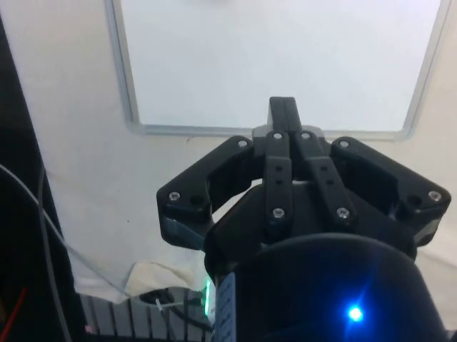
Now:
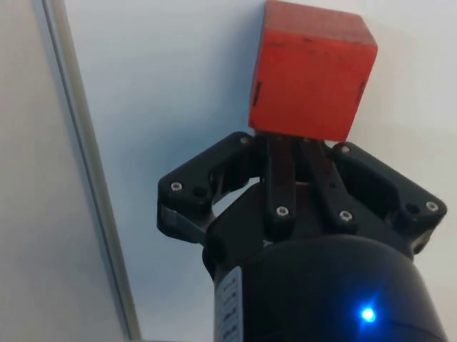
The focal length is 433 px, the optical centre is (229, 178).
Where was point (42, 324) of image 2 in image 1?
[68, 114]
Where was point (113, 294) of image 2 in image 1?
[118, 83]
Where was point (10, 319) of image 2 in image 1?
[46, 110]
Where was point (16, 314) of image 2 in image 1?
[51, 105]
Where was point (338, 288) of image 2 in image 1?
on the gripper
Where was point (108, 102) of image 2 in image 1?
out of view
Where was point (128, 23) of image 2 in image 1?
out of view
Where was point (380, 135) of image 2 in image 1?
out of view
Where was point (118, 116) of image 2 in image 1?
out of view
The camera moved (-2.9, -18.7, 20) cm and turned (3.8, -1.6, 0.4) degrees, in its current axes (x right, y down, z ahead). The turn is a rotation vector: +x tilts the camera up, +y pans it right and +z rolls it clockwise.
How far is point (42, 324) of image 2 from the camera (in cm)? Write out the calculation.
Match in image 1: (68, 114)
Lens distortion: small
Without the rotation = (68, 114) rotated by (-3.8, 1.6, -0.4) degrees = (82, 145)
Parallax in y = 145 - 324 = -179 px
Pixels from centre = 145 - 178 = -33 px
Depth = (focal length * move down - pixels from centre * move ahead) / parallax = (433 * (-18.7) - (-33) * 20) / (-179) = (-8097.1 - (-660)) / (-179) = -7437.1 / (-179) = 41.5 cm
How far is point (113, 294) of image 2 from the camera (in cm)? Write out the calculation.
Match in image 1: (118, 83)
Lens distortion: small
Without the rotation = (118, 83) rotated by (-3.8, 1.6, -0.4) degrees = (132, 114)
Parallax in y = 114 - 294 = -180 px
Pixels from centre = 114 - 178 = -64 px
Depth = (focal length * move down - pixels from centre * move ahead) / parallax = (433 * (-18.7) - (-64) * 20) / (-180) = (-8097.1 - (-1280)) / (-180) = -6817.1 / (-180) = 37.9 cm
